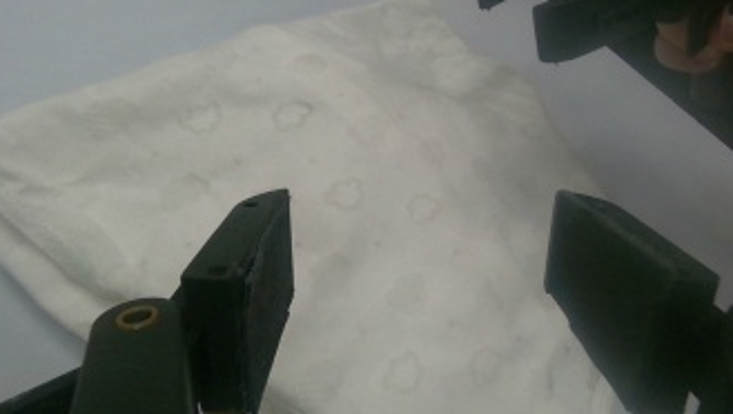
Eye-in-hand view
distance camera the surface at <14, 234>

16.1 cm

Which of these two is further from the camera: the surface at <702, 303>, the garment at <346, 143>?

the garment at <346, 143>

Quick check: how far is the surface at <702, 303> from the garment at <346, 143>?

16.5 cm

Let me know the depth of the surface at <466, 301>.

20.9 cm

Would you say the surface at <457, 10> or the surface at <79, 58> is farther from the camera?

the surface at <457, 10>

I'd like the distance from the camera to the surface at <235, 79>.

21.5 cm

Tell me the distance from the viewpoint to the surface at <163, 7>.

24.4 cm

